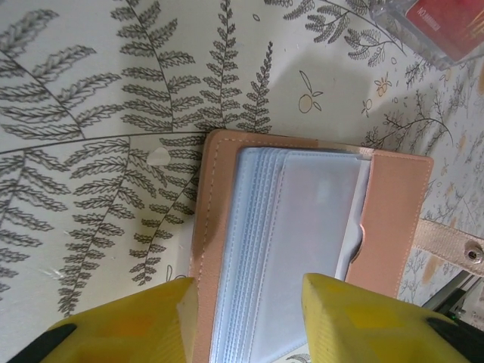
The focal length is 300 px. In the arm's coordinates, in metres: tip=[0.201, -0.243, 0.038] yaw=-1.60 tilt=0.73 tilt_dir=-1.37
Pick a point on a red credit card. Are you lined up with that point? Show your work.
Red credit card: at (452, 23)
Going straight down, the gripper lands at: (217, 266)
Offset right in the picture ≈ 0.146 m
Offset up in the picture ≈ 0.094 m
Picture right, in the arm's axes = (cos(yaw), sin(yaw)) = (cos(-1.60), sin(-1.60)) = (-0.029, -1.000)
Picture up, in the arm's axes = (-sin(yaw), cos(yaw)) = (1.000, -0.029)
Move = offset right × picture right + offset up × picture up = 0.146 × (-0.029, -1.000) + 0.094 × (1.000, -0.029) = (0.090, -0.149) m
Target = tip + move = (0.201, -0.243) + (0.090, -0.149) = (0.291, -0.392) m
Distance to move = √(0.090² + (-0.149)²) = 0.174 m
Lined up (within 0.02 m)? 0.174 ≥ 0.02, so no
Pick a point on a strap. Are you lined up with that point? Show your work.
Strap: at (454, 246)
Going straight down, the gripper lands at: (217, 266)
Offset right in the picture ≈ 0.147 m
Offset up in the picture ≈ -0.032 m (as if seen from straight overhead; perspective puts the point's pixel above the landing spot)
Picture right, in the arm's axes = (cos(yaw), sin(yaw)) = (cos(-1.60), sin(-1.60)) = (-0.029, -1.000)
Picture up, in the arm's axes = (-sin(yaw), cos(yaw)) = (1.000, -0.029)
Move = offset right × picture right + offset up × picture up = 0.147 × (-0.029, -1.000) + (-0.032) × (1.000, -0.029) = (-0.036, -0.146) m
Target = tip + move = (0.201, -0.243) + (-0.036, -0.146) = (0.165, -0.389) m
Distance to move = √((-0.036)² + (-0.146)²) = 0.150 m
Lined up (within 0.02 m)? 0.150 ≥ 0.02, so no
